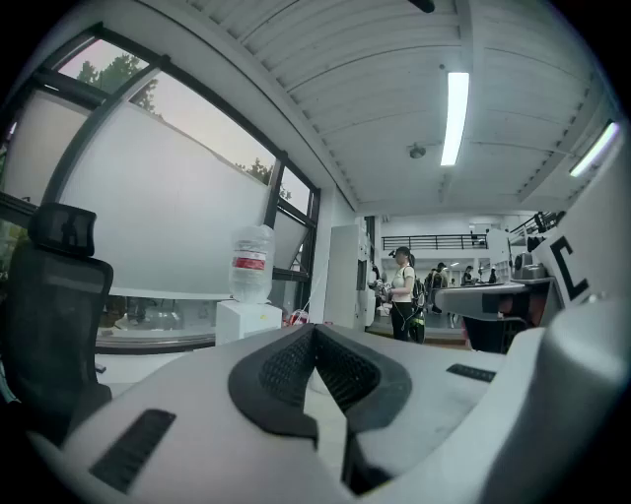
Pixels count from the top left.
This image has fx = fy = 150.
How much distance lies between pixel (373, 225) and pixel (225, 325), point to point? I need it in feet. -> 24.8 feet
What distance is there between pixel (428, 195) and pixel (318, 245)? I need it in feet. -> 8.4 feet
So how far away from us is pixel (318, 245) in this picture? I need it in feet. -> 7.5 feet
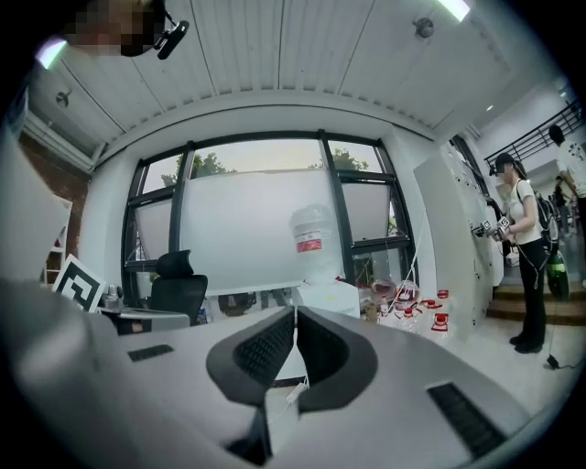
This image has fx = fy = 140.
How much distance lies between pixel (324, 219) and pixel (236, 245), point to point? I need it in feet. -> 3.0 feet
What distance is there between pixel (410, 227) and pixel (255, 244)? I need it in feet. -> 5.9 feet
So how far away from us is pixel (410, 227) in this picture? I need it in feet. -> 4.6 feet
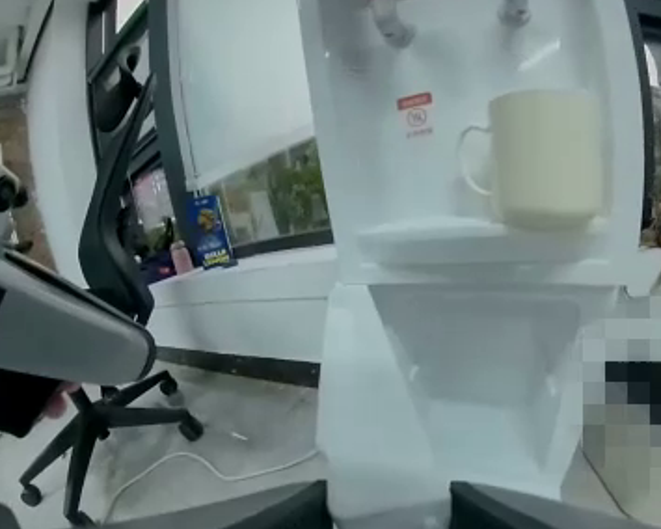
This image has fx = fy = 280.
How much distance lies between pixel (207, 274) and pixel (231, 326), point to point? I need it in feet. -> 0.6 feet
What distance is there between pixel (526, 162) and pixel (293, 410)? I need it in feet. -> 2.6 feet
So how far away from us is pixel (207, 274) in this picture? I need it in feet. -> 3.2 feet
